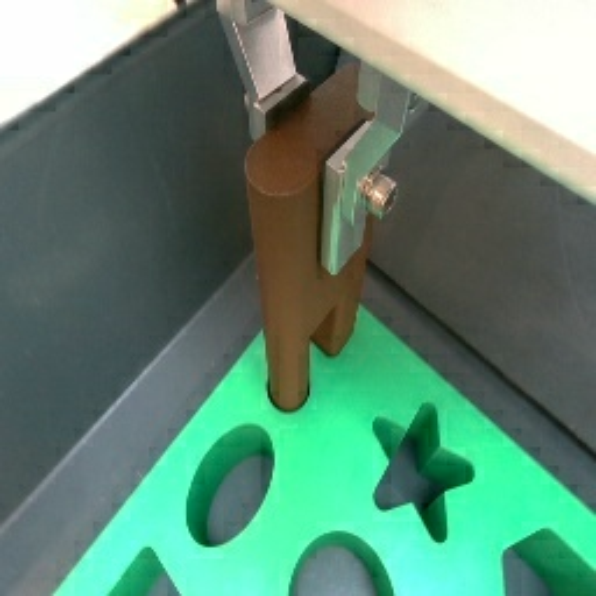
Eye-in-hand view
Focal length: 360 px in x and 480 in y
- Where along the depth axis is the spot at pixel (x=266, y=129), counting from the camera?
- 12.4 cm
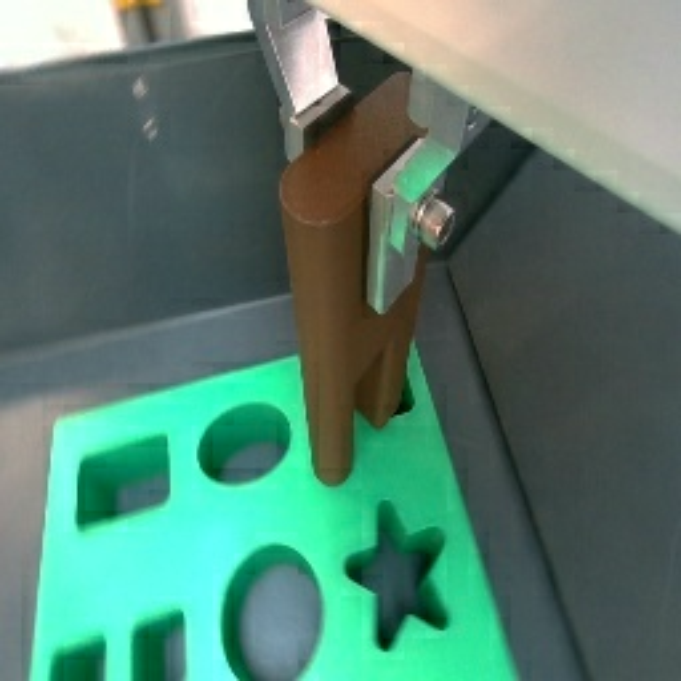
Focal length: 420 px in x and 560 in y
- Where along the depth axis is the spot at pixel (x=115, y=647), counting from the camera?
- 20.6 cm
